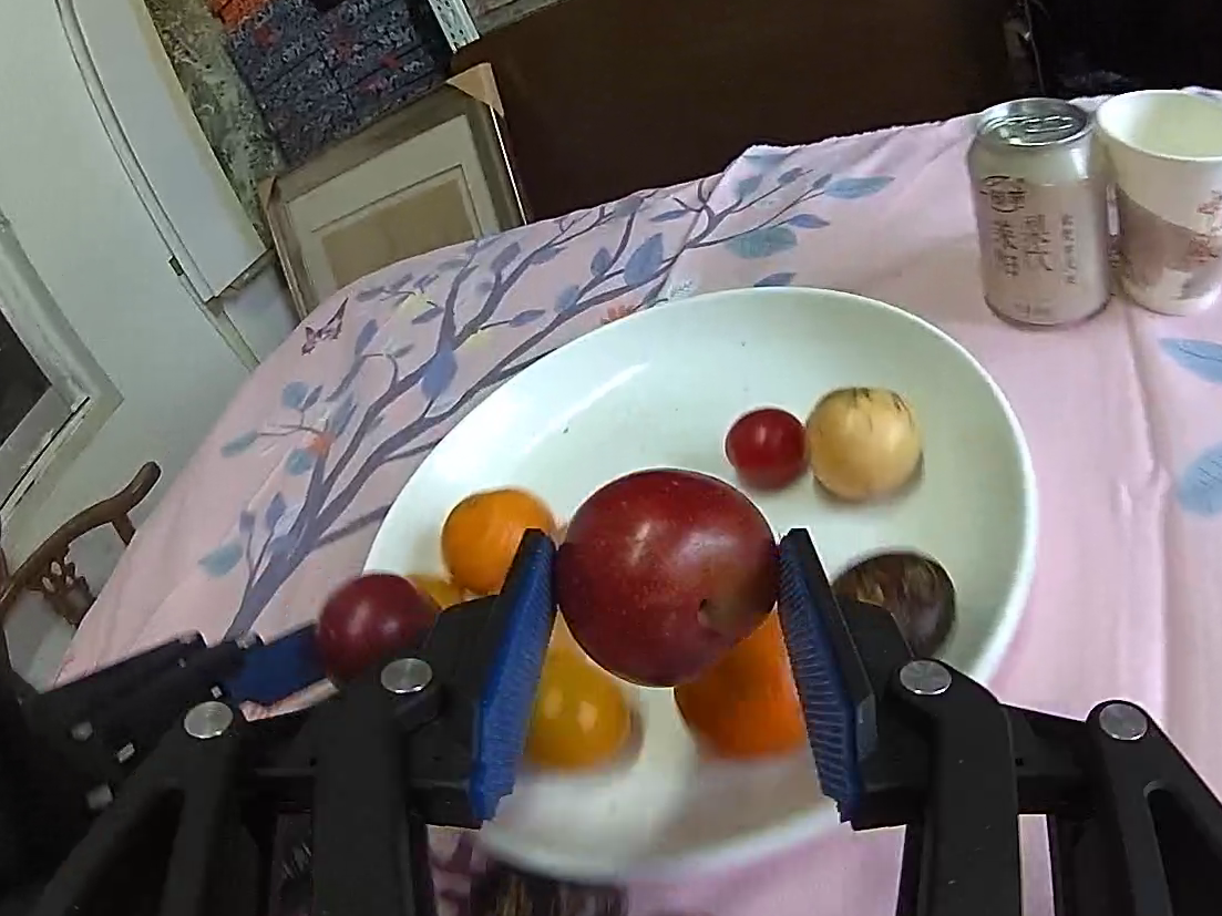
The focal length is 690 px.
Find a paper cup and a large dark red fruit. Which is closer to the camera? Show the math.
Paper cup: at (1197, 192), depth ≈ 20.0 cm
Large dark red fruit: at (667, 557), depth ≈ 11.3 cm
Comparison: 11.3 < 20.0
Closer to the camera: large dark red fruit
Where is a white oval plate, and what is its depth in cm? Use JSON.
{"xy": [643, 392], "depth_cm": 32.9}
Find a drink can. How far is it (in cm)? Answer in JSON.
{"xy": [1030, 162], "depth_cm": 23.5}
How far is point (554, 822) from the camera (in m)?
0.169
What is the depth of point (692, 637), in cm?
11.1
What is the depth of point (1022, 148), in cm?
23.6
